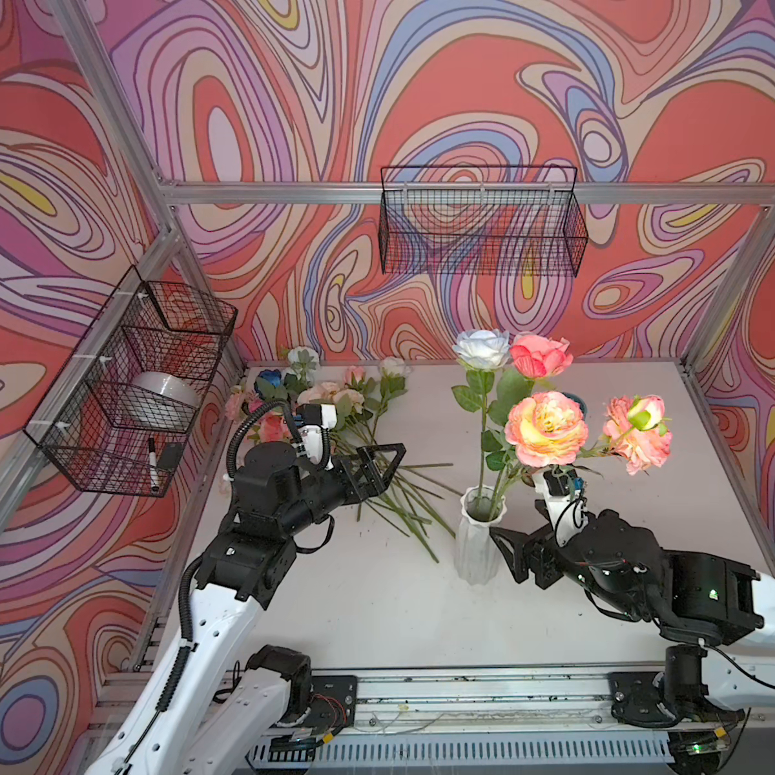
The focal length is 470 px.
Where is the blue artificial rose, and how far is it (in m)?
(273, 376), 1.081 m
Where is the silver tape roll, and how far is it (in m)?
(165, 387), 0.744 m
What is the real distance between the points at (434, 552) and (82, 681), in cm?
57.7
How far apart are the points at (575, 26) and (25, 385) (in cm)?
98.3
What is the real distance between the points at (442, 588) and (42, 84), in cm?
100.3
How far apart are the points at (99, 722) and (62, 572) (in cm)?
25.0
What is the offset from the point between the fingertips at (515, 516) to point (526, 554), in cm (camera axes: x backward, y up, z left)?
9.4, -2.5, 0.1
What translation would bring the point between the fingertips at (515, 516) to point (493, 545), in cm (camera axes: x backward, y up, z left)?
-7.4, -6.2, 2.3
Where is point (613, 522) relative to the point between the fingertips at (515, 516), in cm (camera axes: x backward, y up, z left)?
18.4, 3.5, -7.3
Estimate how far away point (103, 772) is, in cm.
38.5
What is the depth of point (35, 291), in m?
0.653
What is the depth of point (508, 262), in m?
1.082
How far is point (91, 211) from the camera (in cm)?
75.7
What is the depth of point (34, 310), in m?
0.648
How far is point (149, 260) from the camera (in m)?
0.881
